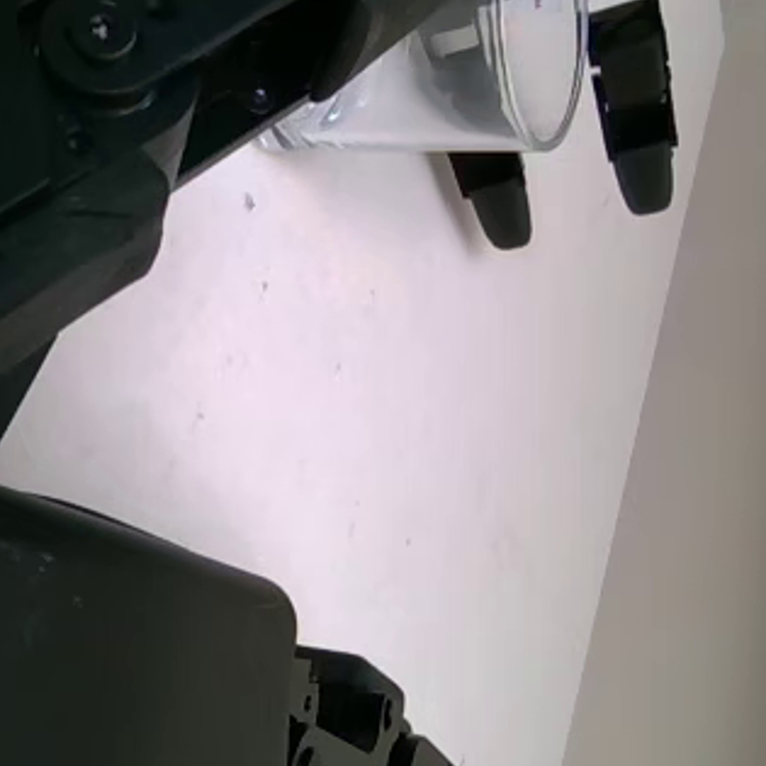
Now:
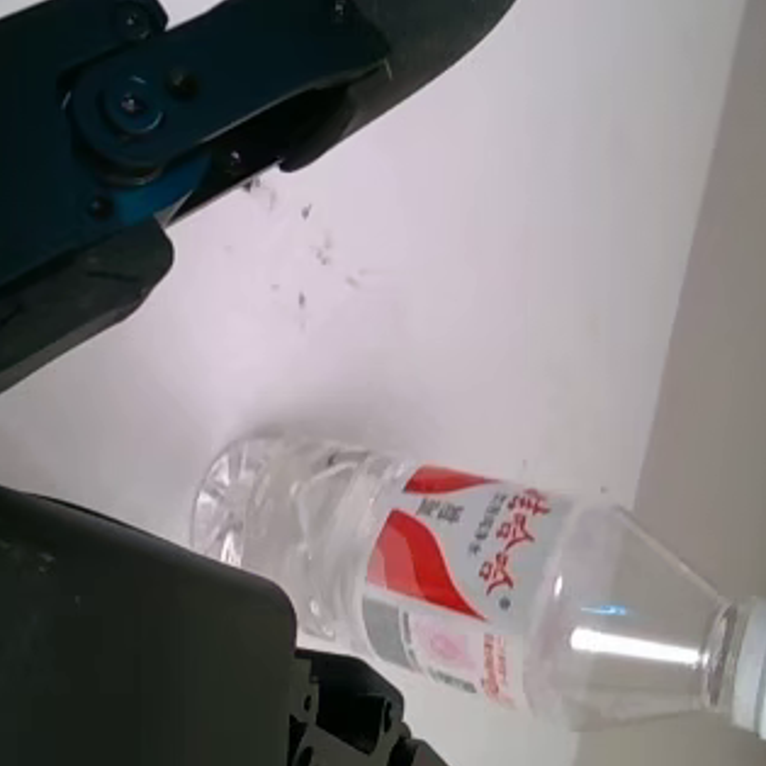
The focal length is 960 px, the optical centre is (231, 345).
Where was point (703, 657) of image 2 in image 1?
out of view
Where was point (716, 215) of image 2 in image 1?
[603, 616]
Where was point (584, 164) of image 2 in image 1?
[447, 579]
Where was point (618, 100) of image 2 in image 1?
[492, 499]
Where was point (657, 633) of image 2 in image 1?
out of view
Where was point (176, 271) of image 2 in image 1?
out of view
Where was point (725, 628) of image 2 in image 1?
out of view
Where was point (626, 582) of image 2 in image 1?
out of view
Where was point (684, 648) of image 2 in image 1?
out of view
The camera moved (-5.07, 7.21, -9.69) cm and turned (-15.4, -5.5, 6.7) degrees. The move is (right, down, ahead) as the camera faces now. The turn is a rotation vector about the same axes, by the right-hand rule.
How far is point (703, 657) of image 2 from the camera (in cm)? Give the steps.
In image 1: out of view, so can't triangulate
Depth by eye ≈ 21.3 cm
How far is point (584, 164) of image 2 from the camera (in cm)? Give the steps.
In image 1: (447, 579)
Lens distortion: small
With the camera's turn undone = (447, 579) rotated by (15.4, 5.5, -6.7) degrees = (551, 288)
Shift in y = 288 − 164 = 124 px
Pixels from centre = 288 − 345 = -57 px
Depth = (focal length × move down − pixels from centre × move ahead) ÷ shift = (960 × 7.21 − (-57) × (-9.69)) ÷ 124 = (6921.6 − 552.33) ÷ 124 = 6369.27 ÷ 124 = 51.4 cm
